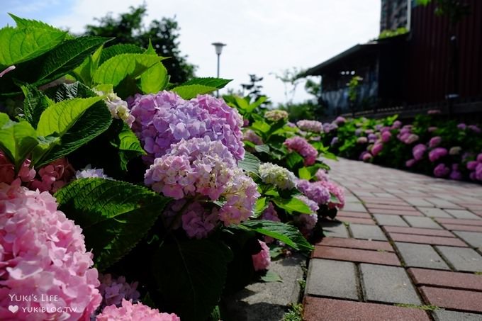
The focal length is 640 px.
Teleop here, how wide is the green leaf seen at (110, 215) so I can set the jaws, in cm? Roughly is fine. 11 centimeters
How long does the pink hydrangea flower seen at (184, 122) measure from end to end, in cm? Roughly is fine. 16 centimeters
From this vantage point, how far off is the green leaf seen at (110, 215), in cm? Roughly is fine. 80 centimeters
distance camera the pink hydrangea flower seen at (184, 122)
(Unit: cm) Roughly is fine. 95 centimeters
